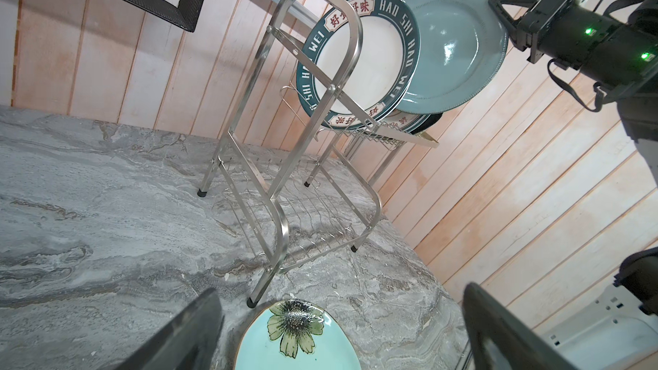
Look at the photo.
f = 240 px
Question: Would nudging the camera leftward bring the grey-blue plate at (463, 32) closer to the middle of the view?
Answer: No.

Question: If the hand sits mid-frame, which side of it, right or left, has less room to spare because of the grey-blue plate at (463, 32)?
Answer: Right.

